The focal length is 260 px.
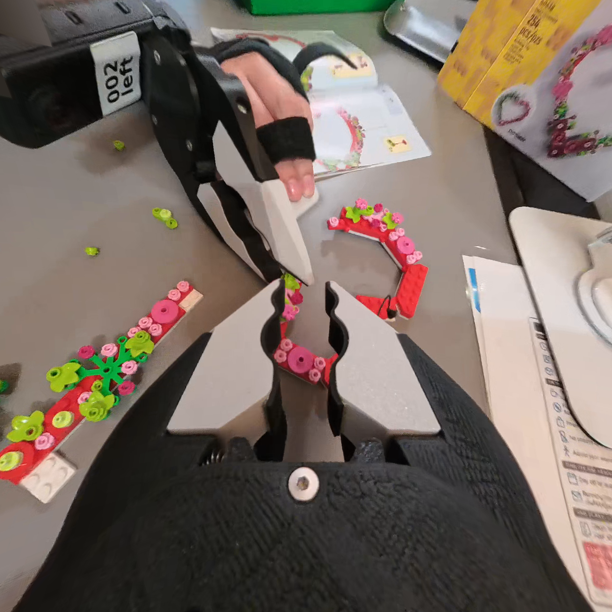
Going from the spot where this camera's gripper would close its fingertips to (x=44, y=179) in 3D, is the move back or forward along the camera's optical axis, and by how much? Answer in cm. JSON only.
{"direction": "forward", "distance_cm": 4.4}

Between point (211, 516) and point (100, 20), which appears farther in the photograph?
point (100, 20)

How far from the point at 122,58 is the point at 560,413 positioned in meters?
0.365

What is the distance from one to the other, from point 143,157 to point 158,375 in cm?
18.8

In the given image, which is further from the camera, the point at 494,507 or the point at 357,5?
the point at 357,5

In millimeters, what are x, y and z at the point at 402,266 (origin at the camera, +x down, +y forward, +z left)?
(-33, 214, -80)

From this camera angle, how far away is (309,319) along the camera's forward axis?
0.622ft

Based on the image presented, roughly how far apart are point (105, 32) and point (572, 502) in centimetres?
38.4

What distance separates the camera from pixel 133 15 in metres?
0.139

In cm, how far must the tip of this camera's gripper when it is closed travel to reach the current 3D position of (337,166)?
16.5

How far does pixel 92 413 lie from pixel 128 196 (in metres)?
0.163

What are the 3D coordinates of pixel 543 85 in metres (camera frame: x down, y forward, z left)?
(-0.236, 0.275, -0.255)

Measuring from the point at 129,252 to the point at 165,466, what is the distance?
179 mm

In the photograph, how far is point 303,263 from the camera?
0.158 metres

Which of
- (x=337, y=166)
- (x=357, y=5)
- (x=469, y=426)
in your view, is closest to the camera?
(x=469, y=426)

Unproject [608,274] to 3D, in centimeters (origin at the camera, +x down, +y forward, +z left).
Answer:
(-3.0, 24.8, -29.2)

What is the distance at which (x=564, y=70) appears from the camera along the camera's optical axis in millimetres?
259

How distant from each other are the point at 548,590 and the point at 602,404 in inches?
9.80

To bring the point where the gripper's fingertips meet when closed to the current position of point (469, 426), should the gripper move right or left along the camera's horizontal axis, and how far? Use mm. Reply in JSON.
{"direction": "right", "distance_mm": 41}

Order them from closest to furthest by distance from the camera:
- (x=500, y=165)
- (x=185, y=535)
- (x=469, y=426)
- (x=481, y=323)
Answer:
(x=185, y=535) → (x=469, y=426) → (x=481, y=323) → (x=500, y=165)

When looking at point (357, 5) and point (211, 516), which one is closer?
point (211, 516)

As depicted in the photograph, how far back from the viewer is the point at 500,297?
0.226 meters

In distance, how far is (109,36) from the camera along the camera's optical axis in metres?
0.129

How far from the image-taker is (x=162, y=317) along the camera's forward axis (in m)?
0.163

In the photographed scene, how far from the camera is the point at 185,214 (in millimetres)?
207

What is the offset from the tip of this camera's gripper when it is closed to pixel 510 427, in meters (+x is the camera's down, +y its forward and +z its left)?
(0.099, 0.028, -0.145)

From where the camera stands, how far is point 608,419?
0.193m
